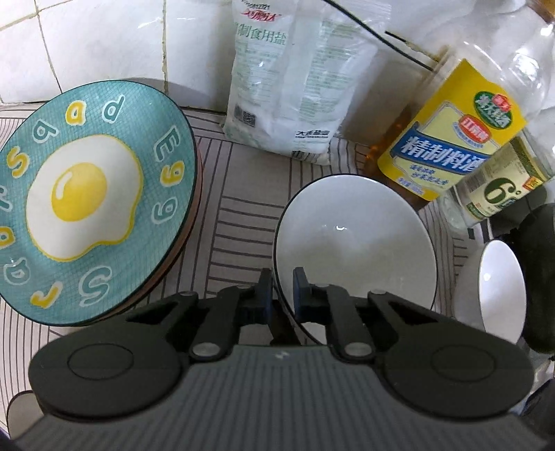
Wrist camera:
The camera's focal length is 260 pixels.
(1) Give me the range from the camera to the surface at (418, 70). In centimetres, please. Just the number.
Solution: 19.1
(2) Between the surface at (410, 100) and the surface at (460, 158), what's closest to the camera?
Solution: surface at (460, 158)
(3) What's the depth of the surface at (93, 52) in this frame in centimetres? Just the number.
Solution: 17.2
(4) Taking depth into account, what's the distance between the surface at (418, 70) and the surface at (410, 100) in centimetres? Just the number.
Solution: 3.7
